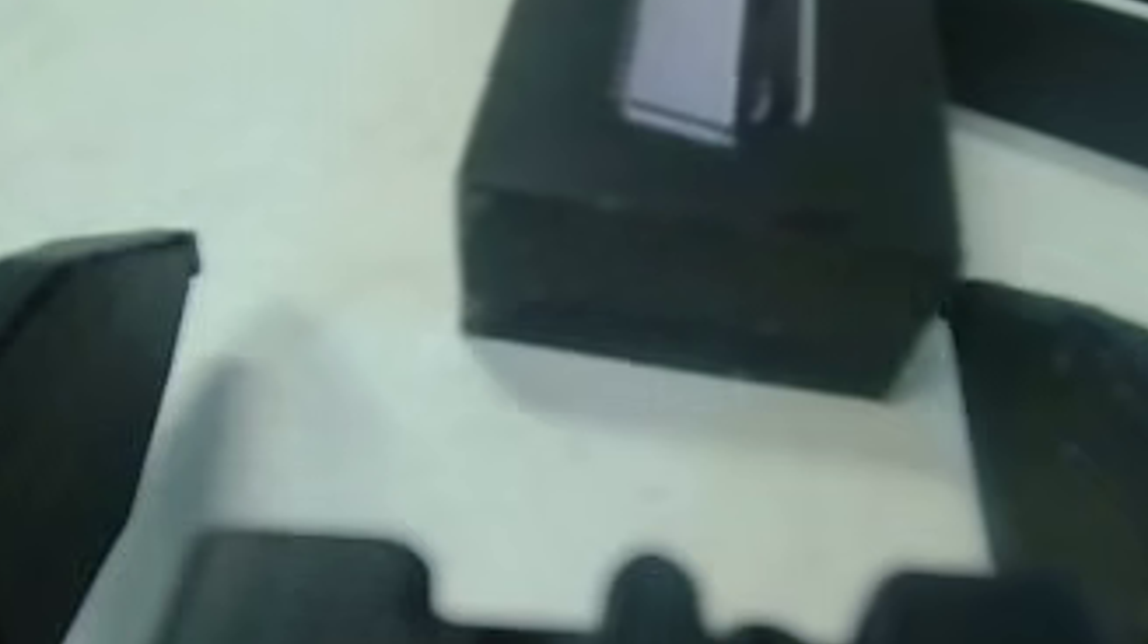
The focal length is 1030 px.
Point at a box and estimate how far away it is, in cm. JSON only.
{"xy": [705, 173], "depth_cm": 11.7}
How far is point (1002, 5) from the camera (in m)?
0.151
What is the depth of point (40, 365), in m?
0.084
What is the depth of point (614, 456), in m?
0.122
